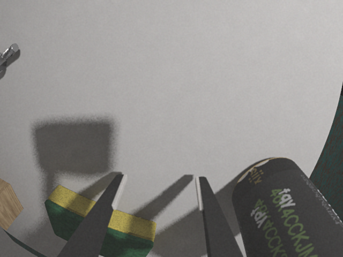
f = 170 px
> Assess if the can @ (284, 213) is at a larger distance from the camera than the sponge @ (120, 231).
No.
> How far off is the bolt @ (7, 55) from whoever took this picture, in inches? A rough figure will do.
I'd estimate 3 in.
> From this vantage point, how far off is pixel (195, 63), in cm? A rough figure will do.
Looks like 9 cm.
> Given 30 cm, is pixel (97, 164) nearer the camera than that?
Yes.
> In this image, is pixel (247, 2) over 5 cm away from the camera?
Yes.
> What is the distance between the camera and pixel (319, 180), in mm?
Pixel (319, 180) sits about 1025 mm away.
